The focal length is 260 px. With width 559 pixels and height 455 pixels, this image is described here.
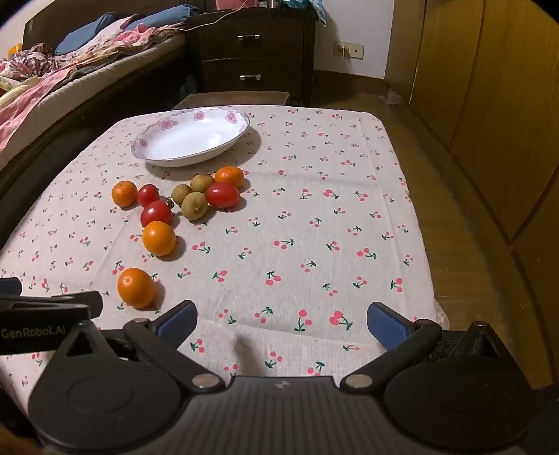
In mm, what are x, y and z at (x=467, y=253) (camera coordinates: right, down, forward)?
(503, 29, 573)

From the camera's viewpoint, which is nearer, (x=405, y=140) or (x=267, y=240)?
(x=267, y=240)

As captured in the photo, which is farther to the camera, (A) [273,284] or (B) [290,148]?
(B) [290,148]

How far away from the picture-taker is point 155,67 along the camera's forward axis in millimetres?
687

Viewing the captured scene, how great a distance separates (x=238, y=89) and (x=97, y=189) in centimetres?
97.9

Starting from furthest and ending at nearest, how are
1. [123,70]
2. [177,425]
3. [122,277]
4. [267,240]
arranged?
[123,70], [267,240], [122,277], [177,425]

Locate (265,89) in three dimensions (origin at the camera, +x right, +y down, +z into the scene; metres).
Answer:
(-0.078, -0.709, 1.055)

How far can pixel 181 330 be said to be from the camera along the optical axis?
0.109m

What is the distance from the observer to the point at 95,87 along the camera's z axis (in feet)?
1.426

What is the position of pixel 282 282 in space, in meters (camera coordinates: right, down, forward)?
(0.001, 0.034, 0.224)

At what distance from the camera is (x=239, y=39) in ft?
2.810

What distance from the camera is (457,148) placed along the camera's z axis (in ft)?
2.207

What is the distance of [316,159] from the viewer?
34.9 cm

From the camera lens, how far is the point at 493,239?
0.527 metres

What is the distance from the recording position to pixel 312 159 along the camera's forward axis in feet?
1.139

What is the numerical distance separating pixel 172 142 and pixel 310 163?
0.754 feet

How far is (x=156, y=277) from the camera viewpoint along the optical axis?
0.744 ft

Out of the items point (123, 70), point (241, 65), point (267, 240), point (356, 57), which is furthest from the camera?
point (356, 57)

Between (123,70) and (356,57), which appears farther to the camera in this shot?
(356,57)

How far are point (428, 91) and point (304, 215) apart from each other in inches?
37.51

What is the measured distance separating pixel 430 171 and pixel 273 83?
775mm

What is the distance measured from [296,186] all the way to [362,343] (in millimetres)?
198

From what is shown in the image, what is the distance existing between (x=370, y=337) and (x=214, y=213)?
0.203m
